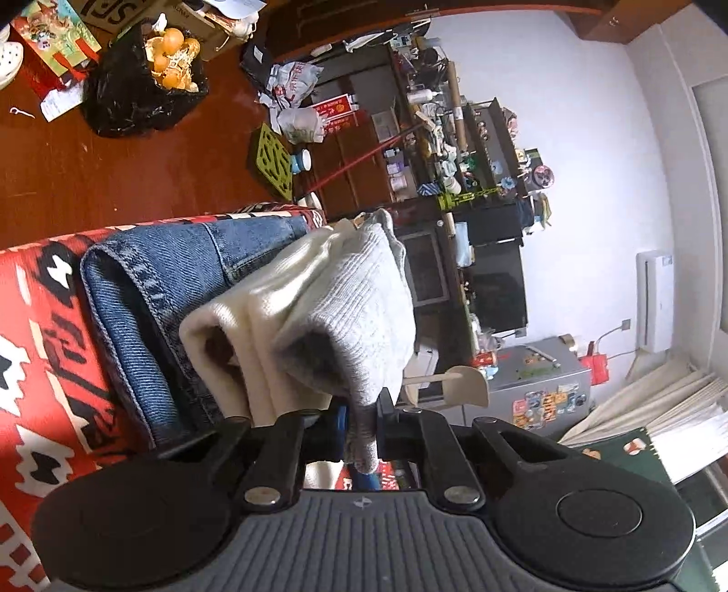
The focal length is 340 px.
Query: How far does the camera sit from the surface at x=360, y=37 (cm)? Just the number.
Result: 137.8
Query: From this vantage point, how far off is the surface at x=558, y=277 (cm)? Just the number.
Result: 199.7
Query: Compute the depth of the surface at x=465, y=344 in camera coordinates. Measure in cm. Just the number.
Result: 177.9
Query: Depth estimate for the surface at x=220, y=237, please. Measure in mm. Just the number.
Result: 192
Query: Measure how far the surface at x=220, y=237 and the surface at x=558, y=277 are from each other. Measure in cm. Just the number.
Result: 229.2
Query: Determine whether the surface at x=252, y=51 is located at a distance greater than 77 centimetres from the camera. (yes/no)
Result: yes
